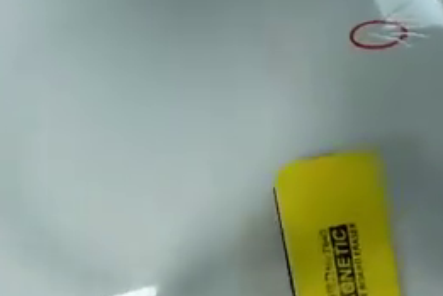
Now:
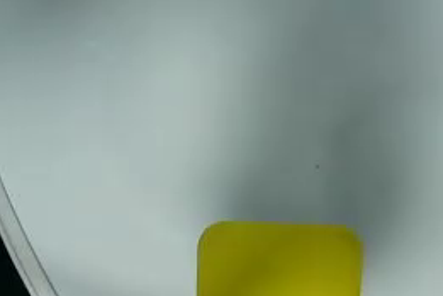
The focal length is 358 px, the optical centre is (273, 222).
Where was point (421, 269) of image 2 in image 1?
[132, 211]
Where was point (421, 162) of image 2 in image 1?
[168, 107]
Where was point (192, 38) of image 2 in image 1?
out of view
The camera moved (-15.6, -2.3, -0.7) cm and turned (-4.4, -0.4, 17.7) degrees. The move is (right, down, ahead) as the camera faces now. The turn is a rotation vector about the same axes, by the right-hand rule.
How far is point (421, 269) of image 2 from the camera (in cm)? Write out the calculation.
Match in image 1: (132, 211)
Lens distortion: too large to triangulate
Estimated depth ≈ 18.6 cm
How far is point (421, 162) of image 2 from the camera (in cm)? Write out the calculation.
Match in image 1: (168, 107)
Lens distortion: too large to triangulate
Estimated depth ≈ 18.5 cm
